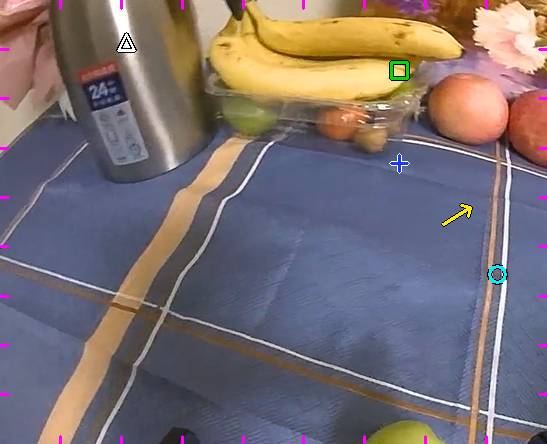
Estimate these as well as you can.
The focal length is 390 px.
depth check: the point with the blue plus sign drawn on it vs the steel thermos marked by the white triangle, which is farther The point with the blue plus sign drawn on it
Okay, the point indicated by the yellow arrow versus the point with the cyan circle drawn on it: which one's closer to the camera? The point with the cyan circle drawn on it
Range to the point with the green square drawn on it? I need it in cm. 30.1 cm
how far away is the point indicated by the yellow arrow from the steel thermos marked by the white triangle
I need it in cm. 28.9 cm
